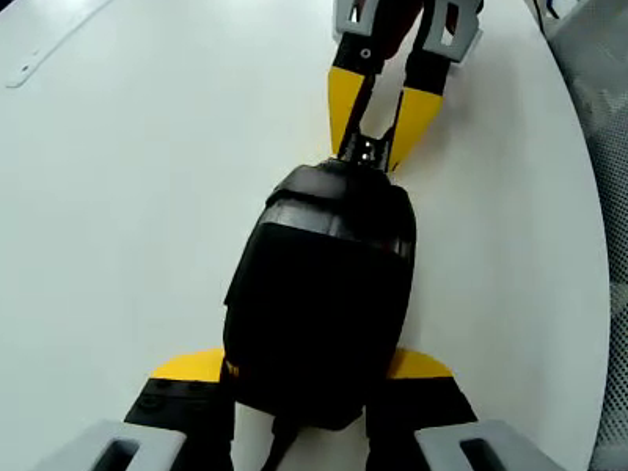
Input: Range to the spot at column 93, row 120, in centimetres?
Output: 21.5
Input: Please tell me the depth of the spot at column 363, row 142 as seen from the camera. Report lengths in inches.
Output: 7.3
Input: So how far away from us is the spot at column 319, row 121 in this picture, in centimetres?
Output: 20.9
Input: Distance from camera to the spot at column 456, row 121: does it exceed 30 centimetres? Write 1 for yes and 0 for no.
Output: 0
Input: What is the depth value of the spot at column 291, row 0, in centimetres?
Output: 28.6
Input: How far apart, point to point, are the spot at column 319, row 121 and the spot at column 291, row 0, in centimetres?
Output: 19.0
